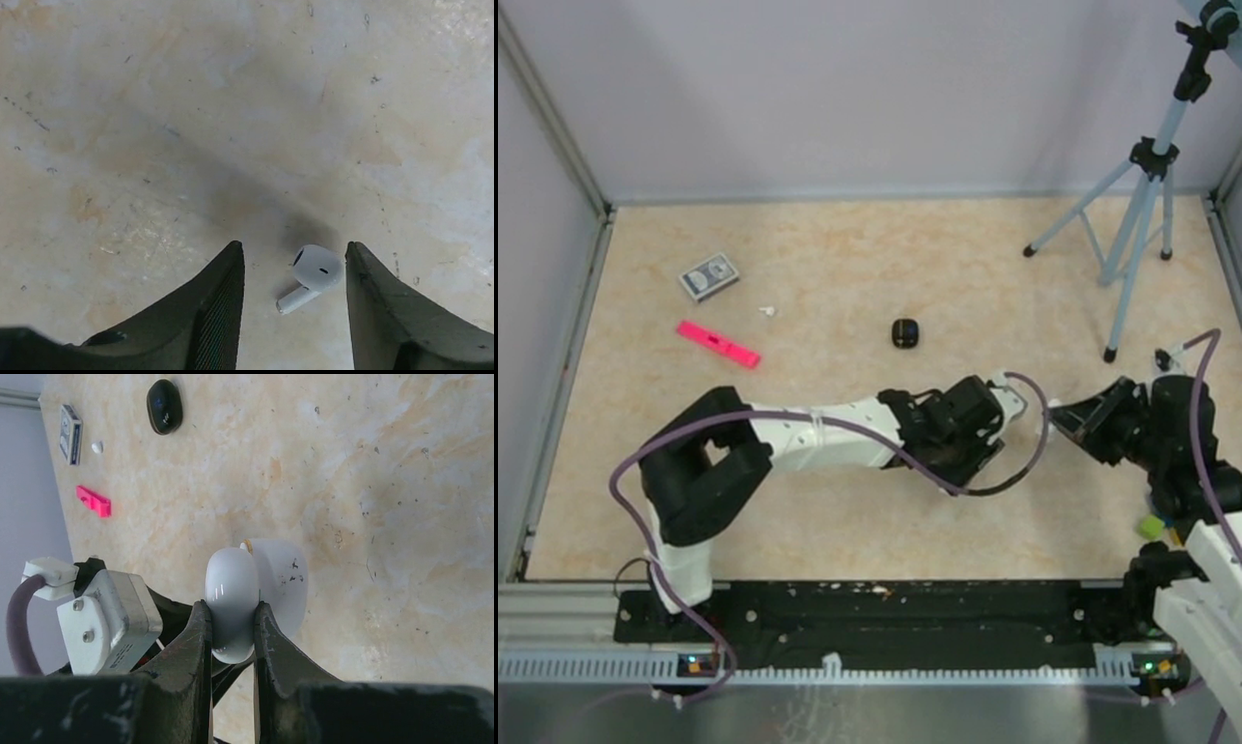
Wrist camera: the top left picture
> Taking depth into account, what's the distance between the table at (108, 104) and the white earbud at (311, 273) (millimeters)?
87 mm
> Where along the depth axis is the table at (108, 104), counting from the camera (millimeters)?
146 mm
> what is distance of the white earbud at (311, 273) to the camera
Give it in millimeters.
154 mm
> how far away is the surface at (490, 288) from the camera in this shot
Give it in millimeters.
165 mm
